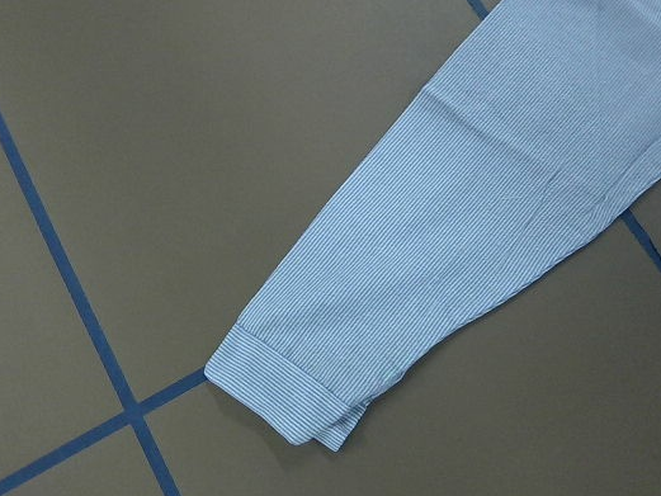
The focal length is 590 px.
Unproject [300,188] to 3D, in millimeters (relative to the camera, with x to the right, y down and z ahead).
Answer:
(-24, -47, 466)

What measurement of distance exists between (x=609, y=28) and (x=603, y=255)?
19.9 cm

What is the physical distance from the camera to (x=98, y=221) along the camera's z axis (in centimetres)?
45.9

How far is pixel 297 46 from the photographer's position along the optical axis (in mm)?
499

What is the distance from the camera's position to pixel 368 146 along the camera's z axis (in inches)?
18.75

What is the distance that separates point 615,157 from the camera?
47.2 centimetres

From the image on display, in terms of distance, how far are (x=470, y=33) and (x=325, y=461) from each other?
36.3cm

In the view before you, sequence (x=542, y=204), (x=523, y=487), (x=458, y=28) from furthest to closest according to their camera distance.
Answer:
(x=458, y=28) → (x=542, y=204) → (x=523, y=487)

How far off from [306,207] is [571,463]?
26.8 cm

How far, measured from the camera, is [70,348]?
43.3cm

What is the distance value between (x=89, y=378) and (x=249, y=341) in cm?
12.0

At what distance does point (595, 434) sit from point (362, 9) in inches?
15.12

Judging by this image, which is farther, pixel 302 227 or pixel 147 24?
pixel 147 24

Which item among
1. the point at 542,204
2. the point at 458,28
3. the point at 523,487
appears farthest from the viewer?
the point at 458,28

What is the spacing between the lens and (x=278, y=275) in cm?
44.6

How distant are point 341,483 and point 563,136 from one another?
31.8 cm

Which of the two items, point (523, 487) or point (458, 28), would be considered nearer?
point (523, 487)

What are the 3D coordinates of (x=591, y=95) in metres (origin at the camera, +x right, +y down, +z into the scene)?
(0.213, -0.124, 0.486)

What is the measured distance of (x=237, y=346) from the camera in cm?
43.1

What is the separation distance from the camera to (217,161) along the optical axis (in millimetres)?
472

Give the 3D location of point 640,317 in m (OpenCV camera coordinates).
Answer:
(0.231, 0.052, 0.440)

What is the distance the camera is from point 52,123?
48.1 cm

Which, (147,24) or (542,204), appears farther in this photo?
(147,24)
